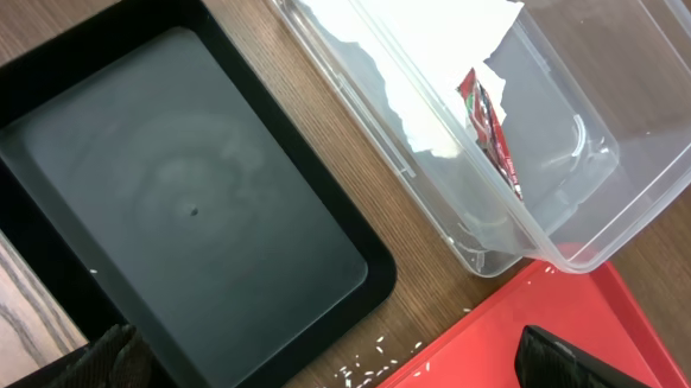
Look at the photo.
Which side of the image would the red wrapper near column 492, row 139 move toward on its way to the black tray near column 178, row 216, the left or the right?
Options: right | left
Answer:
left
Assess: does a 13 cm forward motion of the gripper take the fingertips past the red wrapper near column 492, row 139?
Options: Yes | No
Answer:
No
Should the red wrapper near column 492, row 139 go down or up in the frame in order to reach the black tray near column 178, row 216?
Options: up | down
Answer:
down
